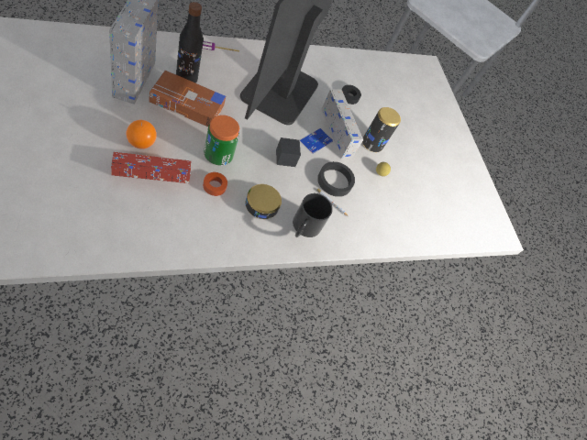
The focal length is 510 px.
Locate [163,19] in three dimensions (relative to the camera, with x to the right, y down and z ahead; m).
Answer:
(-0.619, -0.955, 2.415)

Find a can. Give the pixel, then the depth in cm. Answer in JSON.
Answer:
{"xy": [263, 201], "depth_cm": 121.0}

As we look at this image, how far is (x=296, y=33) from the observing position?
124.1 cm

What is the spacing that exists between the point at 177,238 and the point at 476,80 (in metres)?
2.066

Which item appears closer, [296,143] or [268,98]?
[296,143]

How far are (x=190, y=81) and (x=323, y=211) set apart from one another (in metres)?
0.501

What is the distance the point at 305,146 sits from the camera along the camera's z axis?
1.382 metres

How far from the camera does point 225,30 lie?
2.491 meters

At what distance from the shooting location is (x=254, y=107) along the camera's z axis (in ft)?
4.021

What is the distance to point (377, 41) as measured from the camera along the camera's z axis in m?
2.774

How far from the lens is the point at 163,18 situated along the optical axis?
2.418 m

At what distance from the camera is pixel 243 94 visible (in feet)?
4.612

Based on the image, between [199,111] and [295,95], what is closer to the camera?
[199,111]

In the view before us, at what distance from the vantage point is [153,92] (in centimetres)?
128.9

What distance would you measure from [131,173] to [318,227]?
0.453m

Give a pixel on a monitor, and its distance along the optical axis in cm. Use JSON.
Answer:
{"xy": [282, 54], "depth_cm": 120.7}

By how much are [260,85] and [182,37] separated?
10.46 inches

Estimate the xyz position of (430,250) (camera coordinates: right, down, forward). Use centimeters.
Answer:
(35.5, 8.0, 131.3)
